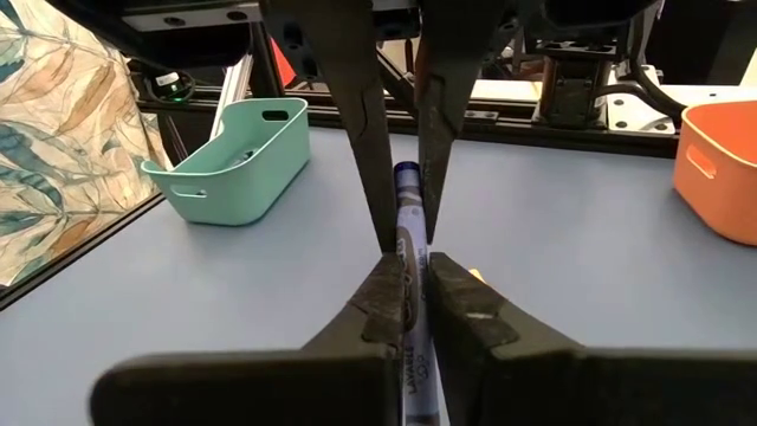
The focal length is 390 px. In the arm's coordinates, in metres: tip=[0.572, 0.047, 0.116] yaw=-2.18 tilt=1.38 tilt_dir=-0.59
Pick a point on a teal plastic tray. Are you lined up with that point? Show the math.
Teal plastic tray: pixel (225, 185)
Spot straight below the gripper: (415, 277)
Offset right in the picture ≈ -0.136 m
Offset up in the picture ≈ 0.182 m
Picture right, in the arm's axes = (cos(yaw), sin(yaw)) = (cos(-2.18), sin(-2.18)) = (-0.572, -0.820)
Picture up, in the arm's axes = (-sin(yaw), cos(yaw)) = (0.820, -0.572)
Move = offset right × picture right + offset up × picture up = -0.136 × (-0.572, -0.820) + 0.182 × (0.820, -0.572) = (0.227, 0.007) m
Goal = tip + move = (0.572, 0.047) + (0.227, 0.007) = (0.799, 0.054) m
Length of the move = √(0.227² + 0.007²) = 0.227 m
Lined up (within 0.02 m)? 0.227 ≥ 0.02, so no
